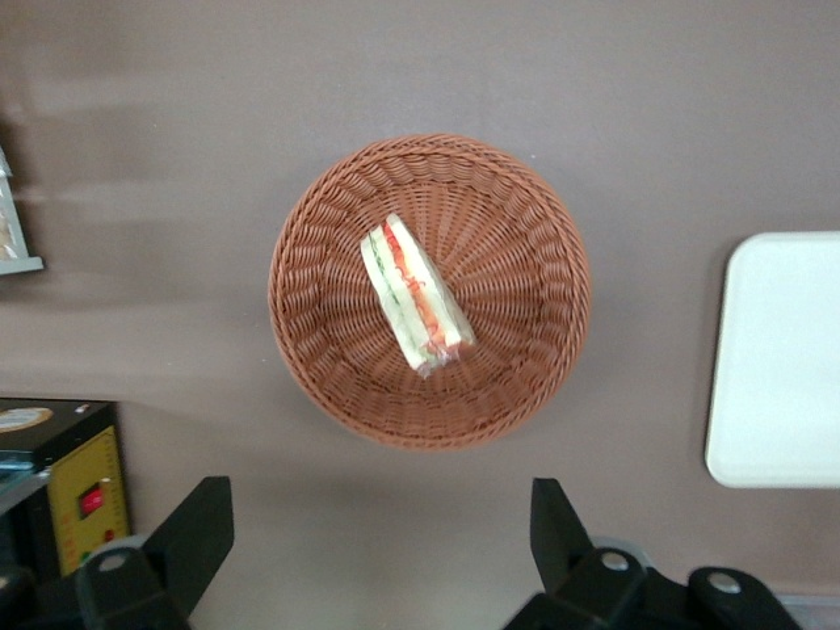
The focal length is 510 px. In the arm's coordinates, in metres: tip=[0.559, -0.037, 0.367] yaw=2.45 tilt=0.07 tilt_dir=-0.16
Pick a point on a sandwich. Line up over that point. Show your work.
Sandwich: pixel (416, 295)
Where the gripper would land: (424, 326)
Offset right in the image: about -0.006 m
Offset up in the image: about 0.022 m
Image right, in the arm's axes = (cos(yaw), sin(yaw)) = (cos(2.45), sin(2.45)) = (-0.770, 0.638)
Image up, in the arm's axes = (-sin(yaw), cos(yaw)) = (-0.638, -0.770)
Move = offset right * image right + offset up * image up = -0.006 * (-0.770, 0.638) + 0.022 * (-0.638, -0.770) = (-0.009, -0.021) m
Target = tip + move = (0.559, -0.037) + (-0.009, -0.021) = (0.550, -0.058) m
Distance to move = sqrt((-0.009)^2 + (-0.021)^2) = 0.023 m
Lined up already (within 0.02 m)? 0.023 >= 0.02, so no
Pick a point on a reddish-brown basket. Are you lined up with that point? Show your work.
Reddish-brown basket: pixel (315, 341)
Where the gripper would land: (424, 326)
Offset right in the image: about -0.113 m
Offset up in the image: about -0.035 m
Image right, in the arm's axes = (cos(yaw), sin(yaw)) = (cos(2.45), sin(2.45)) = (-0.770, 0.638)
Image up, in the arm's axes = (-sin(yaw), cos(yaw)) = (-0.638, -0.770)
Move = offset right * image right + offset up * image up = -0.113 * (-0.770, 0.638) + (-0.035) * (-0.638, -0.770) = (0.109, -0.045) m
Target = tip + move = (0.559, -0.037) + (0.109, -0.045) = (0.668, -0.082) m
Distance to move = sqrt(0.109^2 + (-0.045)^2) = 0.118 m
Lined up (within 0.02 m)? 0.118 >= 0.02, so no
